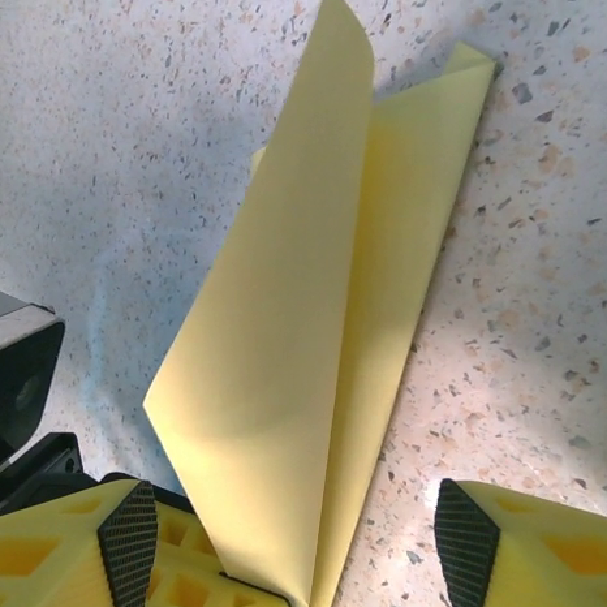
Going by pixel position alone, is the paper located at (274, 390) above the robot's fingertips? Yes.
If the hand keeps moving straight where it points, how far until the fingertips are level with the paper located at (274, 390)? The paper located at (274, 390) is 0.9 inches ahead.
